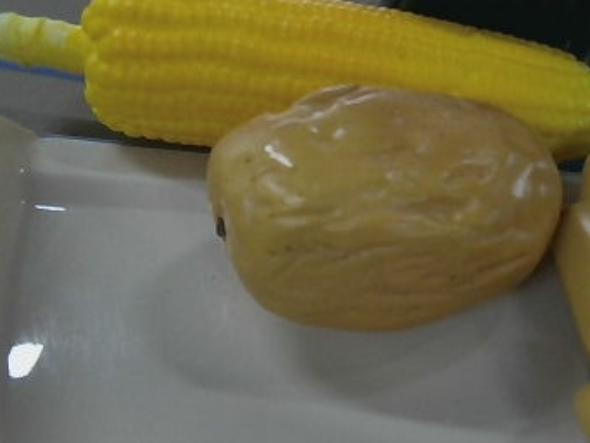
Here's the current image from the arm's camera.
Measured from the camera, the farther of point (530,307) and point (73,18) is point (73,18).
From where the picture was taken, point (43,388) is about 21.3 centimetres away.
For point (546,169) versus point (16,6), the deeper object is point (16,6).
Point (463,295) and point (43,388) are 11.1 centimetres apart.
The camera sees point (463,295) at a depth of 20.0 centimetres.
By my estimate, point (357,199) is 18.7 centimetres from the camera.
